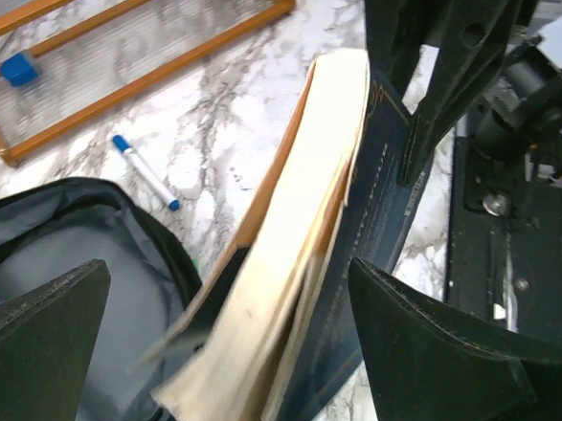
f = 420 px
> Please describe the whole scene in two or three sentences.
A black gripper is close to the camera, with a cream and dark item that opens like a book or folder between its parts. Behind it is a white marbled surface with a white and blue marker, an open dark fabric case, and a frame or tray with orange-brown edges. More black mechanical parts can be seen on the right.
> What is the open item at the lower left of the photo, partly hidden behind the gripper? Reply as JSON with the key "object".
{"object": "dark fabric case or bag"}
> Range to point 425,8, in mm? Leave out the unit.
210
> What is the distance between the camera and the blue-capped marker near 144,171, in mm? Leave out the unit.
525
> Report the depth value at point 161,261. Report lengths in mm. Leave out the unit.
388
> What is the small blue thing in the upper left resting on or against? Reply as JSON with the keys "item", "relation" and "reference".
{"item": "small blue thing", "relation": "on or against", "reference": "orange-brown edged frame or tray"}
